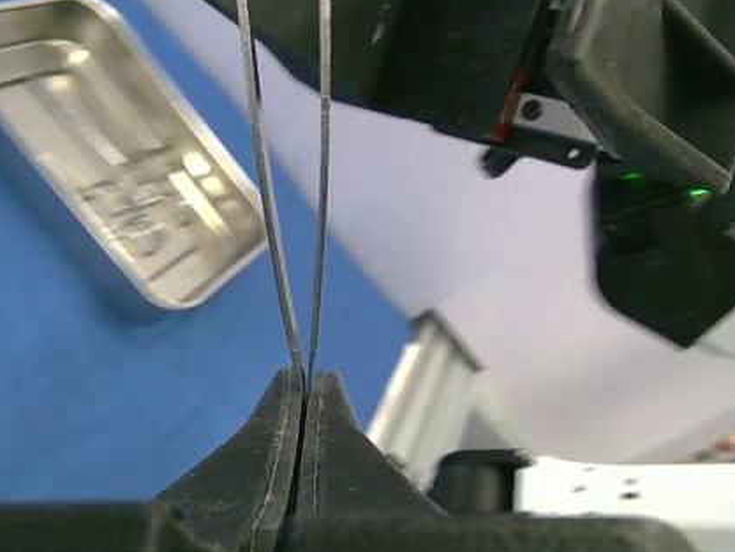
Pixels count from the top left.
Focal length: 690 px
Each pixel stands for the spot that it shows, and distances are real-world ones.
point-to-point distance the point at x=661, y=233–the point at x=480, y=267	46 cm.
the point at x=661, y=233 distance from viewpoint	27 cm.
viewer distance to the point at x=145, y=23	65 cm.
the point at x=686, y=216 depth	27 cm.
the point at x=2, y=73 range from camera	48 cm.
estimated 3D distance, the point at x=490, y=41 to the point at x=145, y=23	54 cm.
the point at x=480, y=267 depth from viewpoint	73 cm.
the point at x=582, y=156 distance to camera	19 cm.
